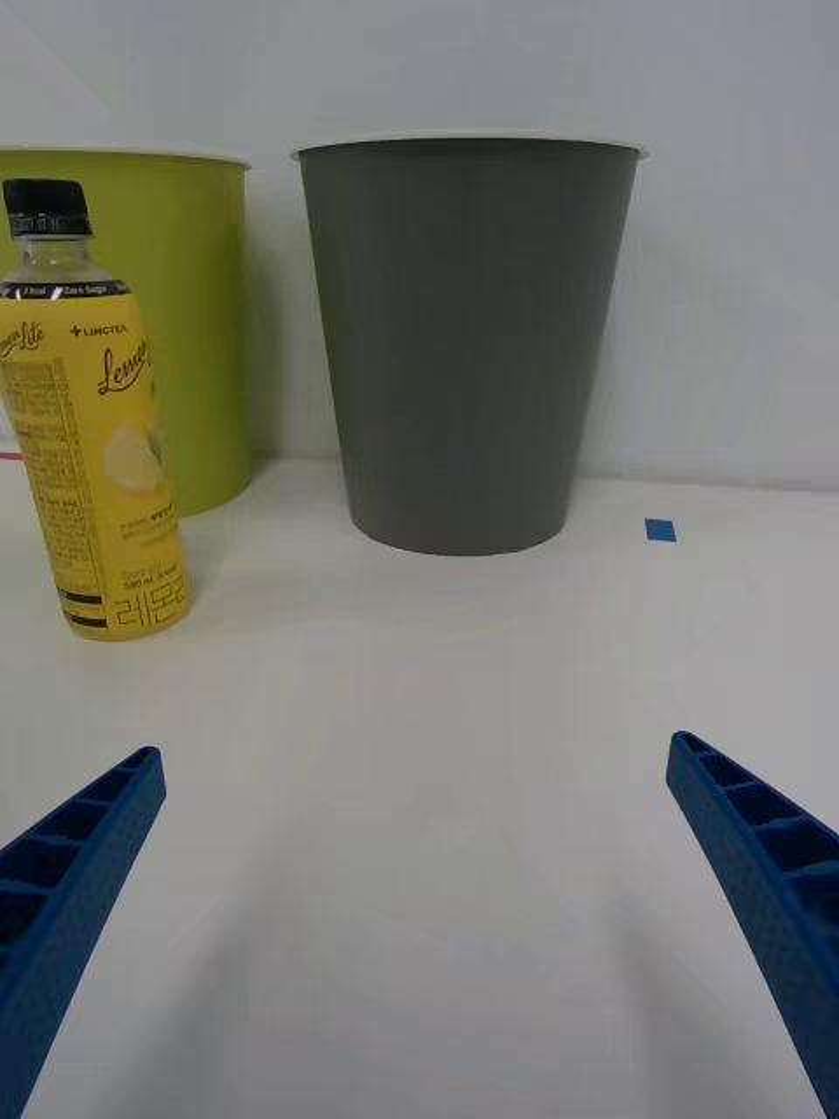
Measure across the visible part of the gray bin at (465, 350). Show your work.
Actual span ≈ 23.0 cm
Edges: (469, 137), (469, 556)
Span in the image = 556 - 137 = 419 px
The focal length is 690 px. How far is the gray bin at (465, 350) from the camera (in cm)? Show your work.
Distance from the camera = focal length * actual span / span in the image = 690 * 23.0 / 419 = 37.9 cm
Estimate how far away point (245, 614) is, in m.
0.37
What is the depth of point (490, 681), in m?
0.32
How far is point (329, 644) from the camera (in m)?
0.35
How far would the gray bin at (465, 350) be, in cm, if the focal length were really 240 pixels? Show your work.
Distance from the camera = focal length * actual span / span in the image = 240 * 23.0 / 419 = 13.2 cm
